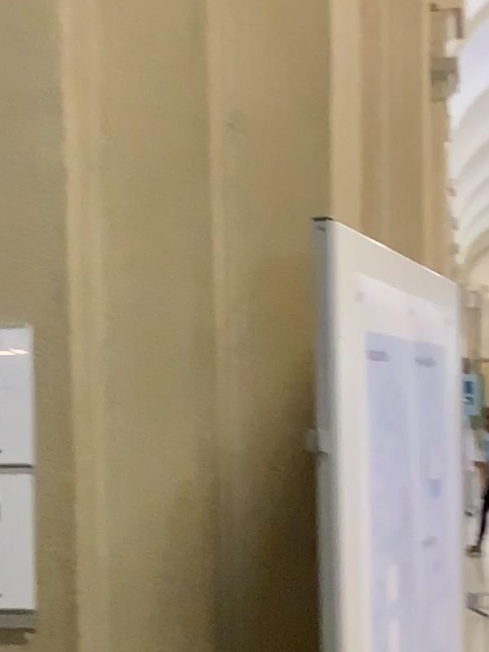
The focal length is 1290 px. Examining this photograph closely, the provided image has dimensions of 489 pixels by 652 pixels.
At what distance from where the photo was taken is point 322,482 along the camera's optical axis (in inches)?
66.9

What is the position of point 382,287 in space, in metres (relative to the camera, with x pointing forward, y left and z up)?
(2.13, -0.22, 0.06)

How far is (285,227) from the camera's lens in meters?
2.19

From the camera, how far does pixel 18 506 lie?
1896 millimetres

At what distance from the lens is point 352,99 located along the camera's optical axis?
2.34 m

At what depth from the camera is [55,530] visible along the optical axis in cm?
188

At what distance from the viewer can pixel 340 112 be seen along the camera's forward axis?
88.8 inches

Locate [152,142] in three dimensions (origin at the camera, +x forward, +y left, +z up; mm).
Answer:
(2058, 146, 287)

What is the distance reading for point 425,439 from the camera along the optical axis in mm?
2343

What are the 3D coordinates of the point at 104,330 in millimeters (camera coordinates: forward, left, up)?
(1991, 217, -7)

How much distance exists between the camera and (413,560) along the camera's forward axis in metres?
2.22

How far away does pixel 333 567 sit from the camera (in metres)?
1.69
